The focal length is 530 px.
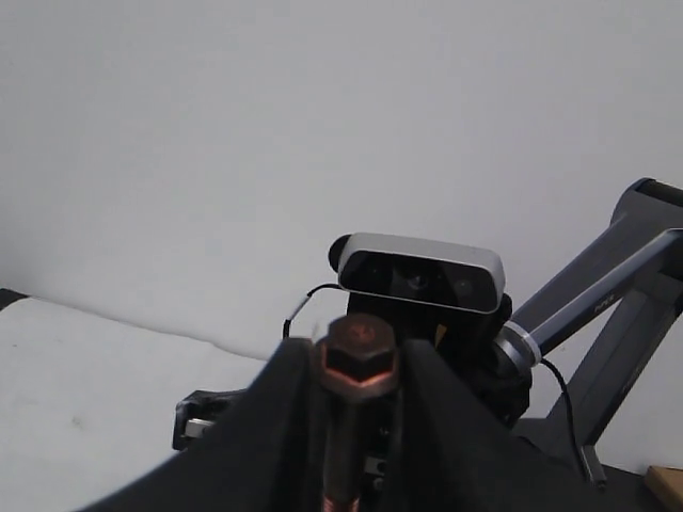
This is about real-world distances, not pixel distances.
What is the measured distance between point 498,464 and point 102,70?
0.668 metres

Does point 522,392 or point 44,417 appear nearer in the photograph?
point 522,392

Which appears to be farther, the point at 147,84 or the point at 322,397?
the point at 147,84

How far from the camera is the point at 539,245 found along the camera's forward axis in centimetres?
67.0

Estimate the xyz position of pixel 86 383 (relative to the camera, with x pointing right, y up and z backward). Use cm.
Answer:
(-31.3, -18.5, -65.3)

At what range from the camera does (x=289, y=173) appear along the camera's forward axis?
65.9 cm

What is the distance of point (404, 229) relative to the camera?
2.234 feet

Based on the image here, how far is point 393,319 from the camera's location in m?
0.256

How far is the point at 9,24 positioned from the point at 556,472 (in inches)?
28.81

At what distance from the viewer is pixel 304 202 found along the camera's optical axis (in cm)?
67.4

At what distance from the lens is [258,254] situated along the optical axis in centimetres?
71.3

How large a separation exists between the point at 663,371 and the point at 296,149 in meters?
0.596

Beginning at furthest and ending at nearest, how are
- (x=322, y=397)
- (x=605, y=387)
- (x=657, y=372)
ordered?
(x=657, y=372) → (x=605, y=387) → (x=322, y=397)

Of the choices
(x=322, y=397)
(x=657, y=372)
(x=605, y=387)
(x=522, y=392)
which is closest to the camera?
(x=322, y=397)

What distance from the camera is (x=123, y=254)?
731 mm

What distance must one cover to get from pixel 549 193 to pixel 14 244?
2.346ft

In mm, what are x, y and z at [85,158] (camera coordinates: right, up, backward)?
(-325, 95, -674)

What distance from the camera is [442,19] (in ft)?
1.864

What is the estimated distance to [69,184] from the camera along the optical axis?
691 millimetres

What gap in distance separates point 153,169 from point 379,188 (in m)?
0.288

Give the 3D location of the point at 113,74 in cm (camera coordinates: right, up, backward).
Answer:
(-26.9, 18.7, -62.5)

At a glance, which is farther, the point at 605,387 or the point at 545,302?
the point at 605,387

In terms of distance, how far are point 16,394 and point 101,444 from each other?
123 millimetres
